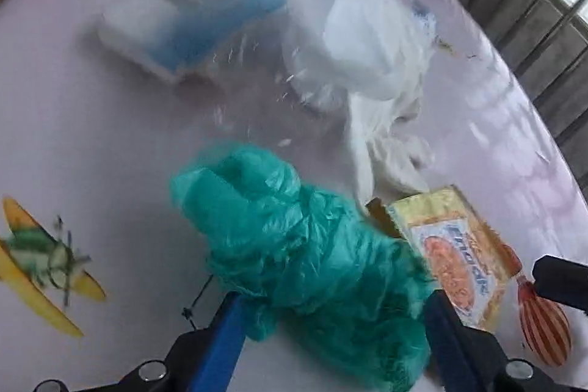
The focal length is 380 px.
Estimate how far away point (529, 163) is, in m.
0.34
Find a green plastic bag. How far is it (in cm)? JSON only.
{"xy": [292, 246], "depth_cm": 11.6}
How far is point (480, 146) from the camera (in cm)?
30.7
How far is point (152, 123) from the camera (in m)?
0.17
